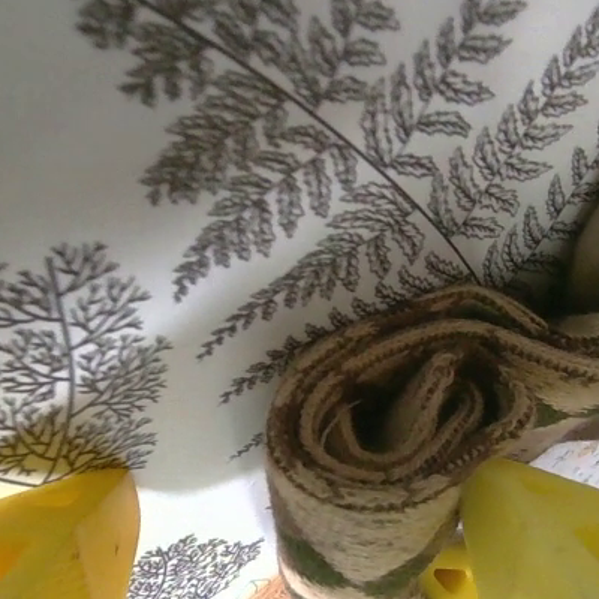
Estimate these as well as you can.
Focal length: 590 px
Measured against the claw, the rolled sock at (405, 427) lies right.
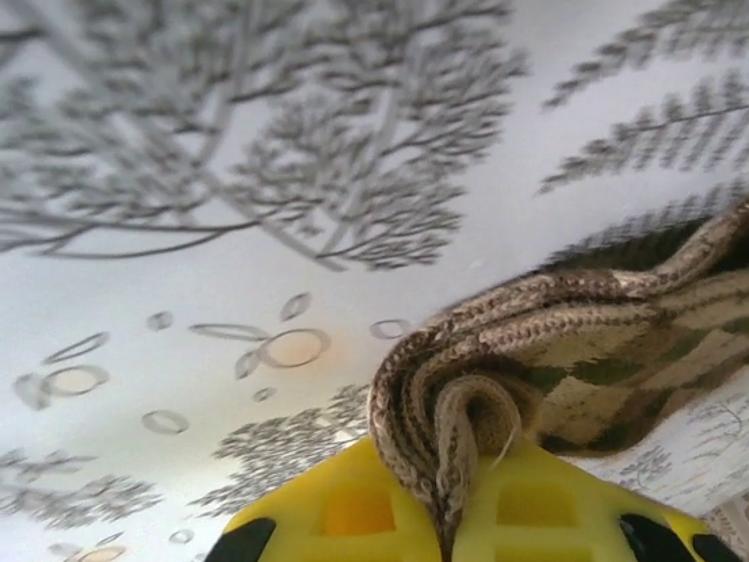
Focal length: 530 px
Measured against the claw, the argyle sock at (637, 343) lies right.
